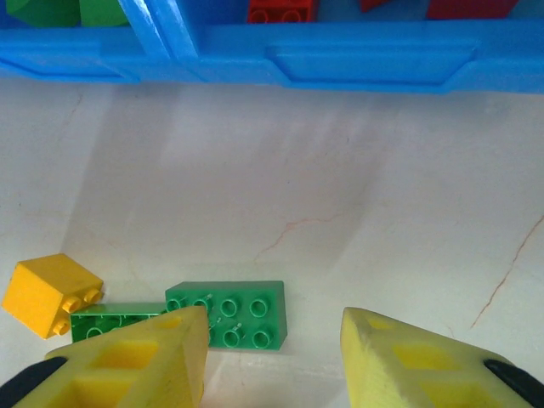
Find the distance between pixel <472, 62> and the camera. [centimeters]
Approx. 11cm
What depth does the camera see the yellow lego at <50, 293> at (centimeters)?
Approx. 19cm
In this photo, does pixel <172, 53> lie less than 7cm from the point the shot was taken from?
No
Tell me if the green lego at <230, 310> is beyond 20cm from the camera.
No
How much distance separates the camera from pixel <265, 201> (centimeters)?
Approx. 19cm
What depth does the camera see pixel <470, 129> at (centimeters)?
Approx. 16cm
